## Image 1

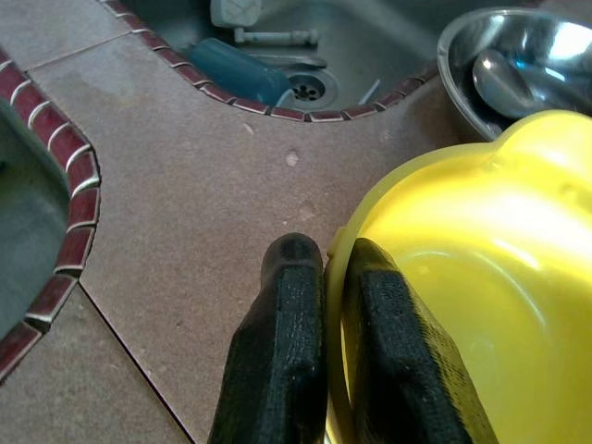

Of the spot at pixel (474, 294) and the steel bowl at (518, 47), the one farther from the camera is the steel bowl at (518, 47).
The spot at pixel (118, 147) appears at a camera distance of 17.5 cm.
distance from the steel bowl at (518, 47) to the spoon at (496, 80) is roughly 3.9 cm
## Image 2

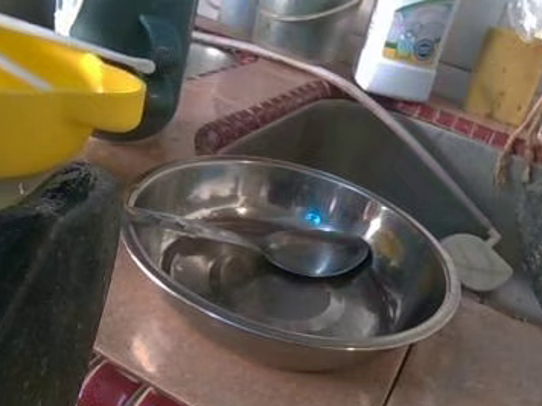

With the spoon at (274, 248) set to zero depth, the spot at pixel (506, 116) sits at 33.6 cm.
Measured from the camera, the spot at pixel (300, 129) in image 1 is 19.6 cm away.
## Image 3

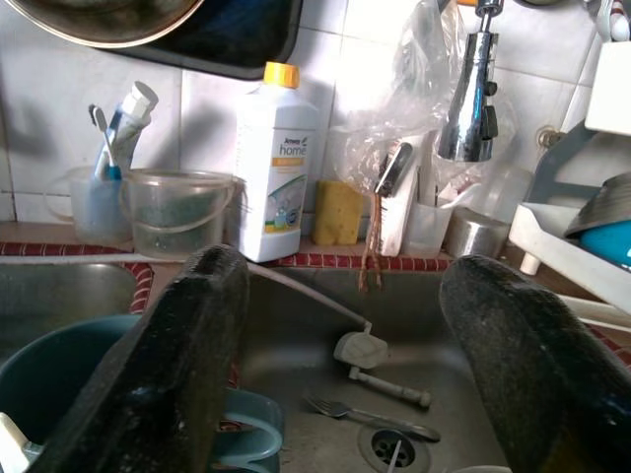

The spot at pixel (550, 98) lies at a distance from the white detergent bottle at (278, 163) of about 46.9 cm.
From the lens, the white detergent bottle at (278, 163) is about 45.0 cm away.
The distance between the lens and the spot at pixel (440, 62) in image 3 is 40.4 cm.
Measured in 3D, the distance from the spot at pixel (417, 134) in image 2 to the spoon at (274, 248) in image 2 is 37.4 cm.
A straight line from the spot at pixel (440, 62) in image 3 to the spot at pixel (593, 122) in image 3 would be 24.2 cm long.
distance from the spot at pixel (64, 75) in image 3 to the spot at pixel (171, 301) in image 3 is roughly 50.8 cm
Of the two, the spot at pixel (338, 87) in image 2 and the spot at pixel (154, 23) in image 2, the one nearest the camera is the spot at pixel (154, 23) in image 2.
